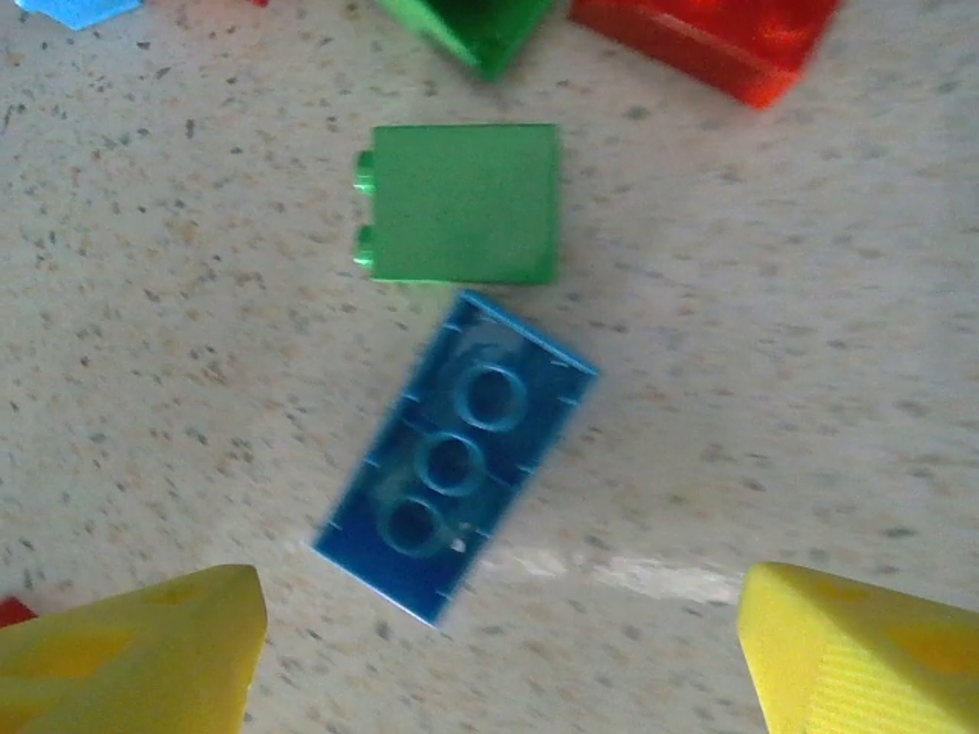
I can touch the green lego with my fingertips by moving 0.8 cm to the left, 5.0 cm up and 5.6 cm forward.
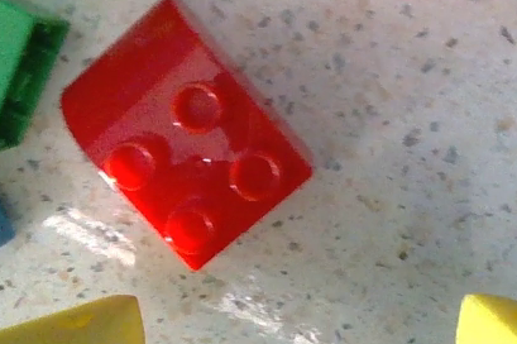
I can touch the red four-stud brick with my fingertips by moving 2.1 cm to the left, 2.9 cm up and 1.2 cm forward.
